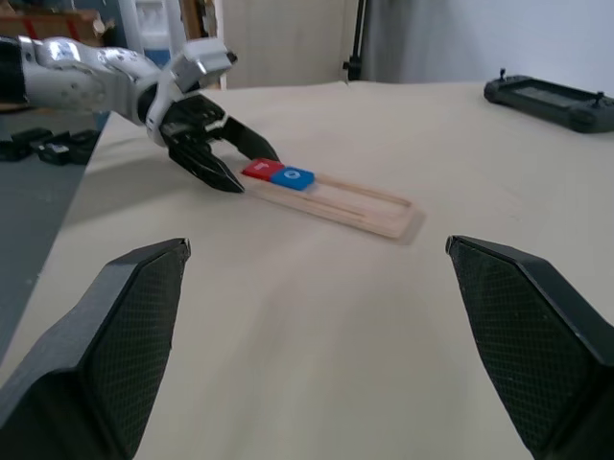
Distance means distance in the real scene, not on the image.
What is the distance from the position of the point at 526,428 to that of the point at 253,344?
153 mm

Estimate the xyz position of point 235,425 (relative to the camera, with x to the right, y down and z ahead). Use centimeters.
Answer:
(-2.9, 8.7, 16.5)

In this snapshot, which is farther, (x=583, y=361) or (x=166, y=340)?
(x=166, y=340)

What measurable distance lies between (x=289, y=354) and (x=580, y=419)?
6.00 inches

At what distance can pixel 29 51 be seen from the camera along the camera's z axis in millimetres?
341

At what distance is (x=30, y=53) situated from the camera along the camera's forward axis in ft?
1.119

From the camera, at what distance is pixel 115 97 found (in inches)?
14.68

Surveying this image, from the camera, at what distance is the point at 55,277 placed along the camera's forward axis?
25.7 centimetres

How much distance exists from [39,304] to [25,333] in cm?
2.5

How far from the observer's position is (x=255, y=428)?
0.164 meters

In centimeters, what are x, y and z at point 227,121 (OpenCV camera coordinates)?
(-7.7, -11.4, 39.6)

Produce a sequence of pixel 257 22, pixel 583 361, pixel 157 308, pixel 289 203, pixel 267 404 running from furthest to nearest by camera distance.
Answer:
pixel 257 22 > pixel 289 203 > pixel 267 404 > pixel 157 308 > pixel 583 361

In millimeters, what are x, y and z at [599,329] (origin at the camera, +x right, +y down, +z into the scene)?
(49, 16, 61)

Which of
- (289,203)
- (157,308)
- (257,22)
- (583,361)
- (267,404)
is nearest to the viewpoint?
(583,361)

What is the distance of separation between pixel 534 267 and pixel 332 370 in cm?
13.5

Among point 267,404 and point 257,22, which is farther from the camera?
point 257,22

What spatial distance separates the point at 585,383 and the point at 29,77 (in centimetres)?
43.1

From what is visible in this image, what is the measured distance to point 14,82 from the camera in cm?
33.2

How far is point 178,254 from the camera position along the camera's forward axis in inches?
3.93

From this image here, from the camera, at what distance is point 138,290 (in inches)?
2.79

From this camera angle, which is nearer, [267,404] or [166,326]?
[166,326]

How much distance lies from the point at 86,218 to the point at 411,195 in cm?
28.7

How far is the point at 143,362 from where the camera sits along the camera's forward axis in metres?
0.072
